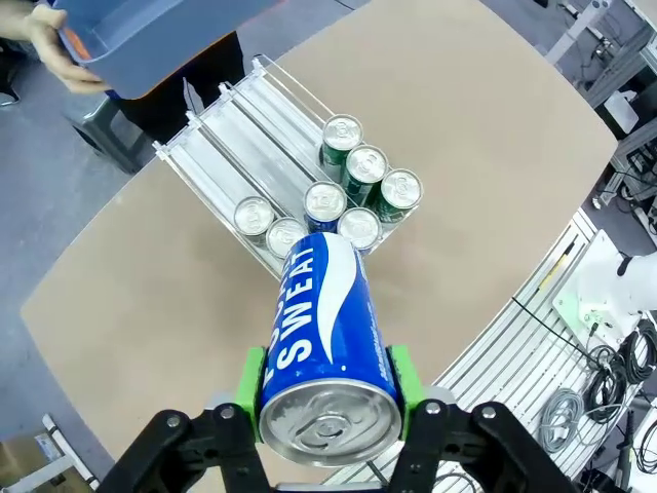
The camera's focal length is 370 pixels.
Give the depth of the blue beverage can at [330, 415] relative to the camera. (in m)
0.113 meters

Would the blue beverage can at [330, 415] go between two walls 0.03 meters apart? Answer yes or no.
no

